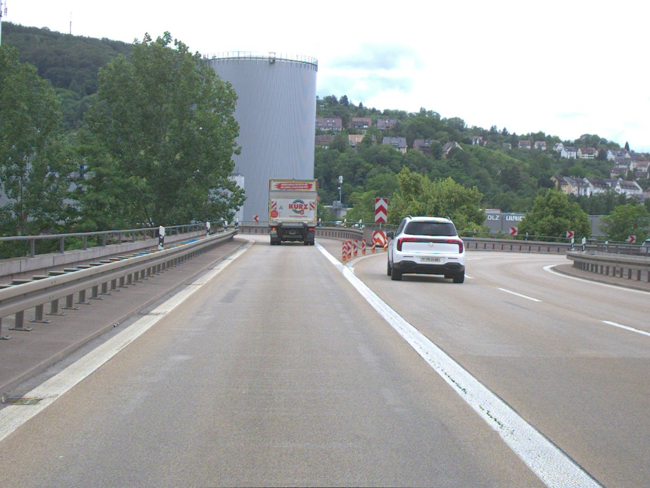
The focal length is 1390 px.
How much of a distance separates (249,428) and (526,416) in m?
2.29

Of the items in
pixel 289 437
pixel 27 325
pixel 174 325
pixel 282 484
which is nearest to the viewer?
pixel 282 484

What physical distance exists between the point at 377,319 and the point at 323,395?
978 centimetres

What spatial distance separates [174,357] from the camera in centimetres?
1545

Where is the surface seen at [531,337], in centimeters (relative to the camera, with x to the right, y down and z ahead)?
(280, 126, 1891)

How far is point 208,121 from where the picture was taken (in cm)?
7824

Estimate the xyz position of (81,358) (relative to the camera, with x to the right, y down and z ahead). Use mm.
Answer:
(-2665, 1237, 15201)

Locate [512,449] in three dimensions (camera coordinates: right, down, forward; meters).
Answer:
(1.27, 1.38, 9.44)

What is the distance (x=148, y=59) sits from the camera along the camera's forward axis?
79.7m

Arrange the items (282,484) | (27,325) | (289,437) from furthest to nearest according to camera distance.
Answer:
1. (27,325)
2. (289,437)
3. (282,484)

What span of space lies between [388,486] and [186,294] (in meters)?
20.3

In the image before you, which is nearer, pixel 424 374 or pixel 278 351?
pixel 424 374

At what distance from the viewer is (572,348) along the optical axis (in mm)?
17530

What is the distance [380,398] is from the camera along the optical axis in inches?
480

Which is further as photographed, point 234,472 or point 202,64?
point 202,64

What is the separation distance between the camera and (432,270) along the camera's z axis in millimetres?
34483

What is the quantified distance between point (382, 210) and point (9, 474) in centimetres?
6204

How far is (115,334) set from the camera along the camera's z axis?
59.1 ft

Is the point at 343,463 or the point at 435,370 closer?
the point at 343,463

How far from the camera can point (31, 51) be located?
258ft

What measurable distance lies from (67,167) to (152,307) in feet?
175

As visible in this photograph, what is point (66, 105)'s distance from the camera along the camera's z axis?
74583 millimetres

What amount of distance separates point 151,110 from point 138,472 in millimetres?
71958
